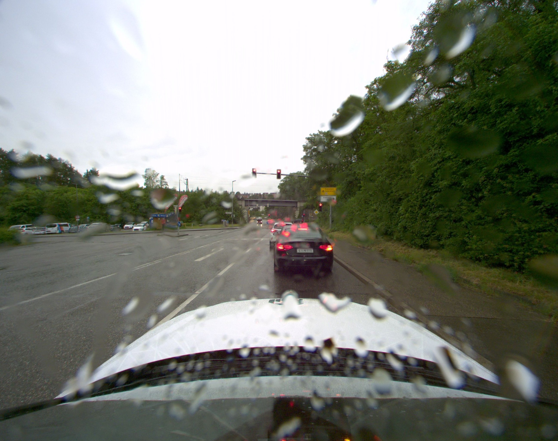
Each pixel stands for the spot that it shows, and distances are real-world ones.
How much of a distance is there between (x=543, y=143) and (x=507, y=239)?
6.85ft

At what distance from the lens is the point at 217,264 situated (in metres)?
7.28

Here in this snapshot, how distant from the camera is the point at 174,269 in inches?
266

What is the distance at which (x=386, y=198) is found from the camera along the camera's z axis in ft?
36.3

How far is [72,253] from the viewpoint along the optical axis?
10956mm

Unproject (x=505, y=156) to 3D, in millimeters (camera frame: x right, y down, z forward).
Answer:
(5152, -1421, 4825)

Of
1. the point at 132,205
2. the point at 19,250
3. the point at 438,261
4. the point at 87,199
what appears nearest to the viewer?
the point at 438,261

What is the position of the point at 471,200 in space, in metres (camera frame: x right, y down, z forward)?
(5.63, -0.55, 6.22)

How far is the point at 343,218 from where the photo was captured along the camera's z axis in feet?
63.9

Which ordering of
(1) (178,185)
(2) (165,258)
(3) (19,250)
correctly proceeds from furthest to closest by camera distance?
(1) (178,185)
(3) (19,250)
(2) (165,258)

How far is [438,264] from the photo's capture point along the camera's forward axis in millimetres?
5655

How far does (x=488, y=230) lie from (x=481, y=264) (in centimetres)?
91

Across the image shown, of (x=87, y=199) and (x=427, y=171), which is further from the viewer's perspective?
(x=87, y=199)

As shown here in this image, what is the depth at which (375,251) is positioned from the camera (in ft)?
32.0

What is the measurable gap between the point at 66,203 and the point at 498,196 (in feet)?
250

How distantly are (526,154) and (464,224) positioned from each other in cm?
208

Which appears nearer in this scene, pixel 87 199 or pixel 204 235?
pixel 204 235

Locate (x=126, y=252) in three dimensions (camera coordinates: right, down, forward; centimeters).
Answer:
(-821, 172, 1098)

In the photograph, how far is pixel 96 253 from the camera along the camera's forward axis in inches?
423

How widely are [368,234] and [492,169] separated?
660 cm

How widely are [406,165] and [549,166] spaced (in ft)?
18.2

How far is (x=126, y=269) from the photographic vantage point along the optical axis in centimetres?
669

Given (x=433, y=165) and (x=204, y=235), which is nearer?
(x=433, y=165)
